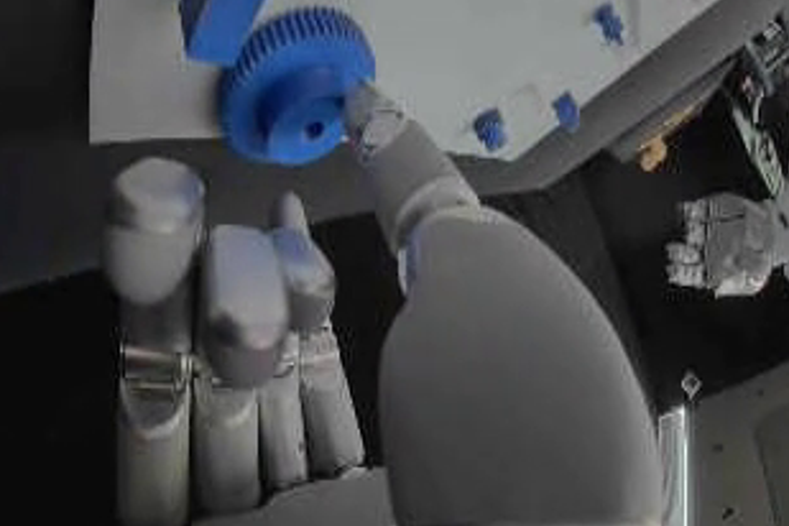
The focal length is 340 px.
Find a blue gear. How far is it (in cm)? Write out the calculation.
Location: (284, 98)
Edge pixels: (254, 158), (332, 9)
Apparent span = sqrt((332 - 254)^2 + (158 - 9)^2) = 168 px
True span: about 5.6 cm
Depth = focal length * true span / apparent span = 340 * 5.6 / 168 = 11.3 cm
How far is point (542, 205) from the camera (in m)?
1.530
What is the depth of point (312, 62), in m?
0.108
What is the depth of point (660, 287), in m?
2.030
